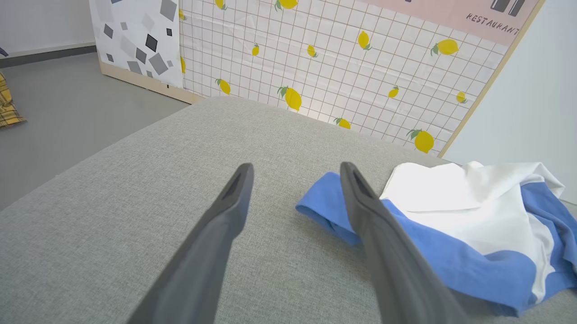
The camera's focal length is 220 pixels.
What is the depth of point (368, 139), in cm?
42.8
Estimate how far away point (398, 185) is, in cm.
30.6
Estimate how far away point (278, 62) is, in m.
0.91
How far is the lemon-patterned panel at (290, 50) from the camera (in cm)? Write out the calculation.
Actual size: about 122.3 cm
Edges: (181, 23), (477, 98)
Size in the image = sqrt((477 - 181)^2 + (98 - 23)^2) = 305 px
Distance from the camera = focal length * actual size / size in the image = 220 * 122.3 / 305 = 88.2 cm
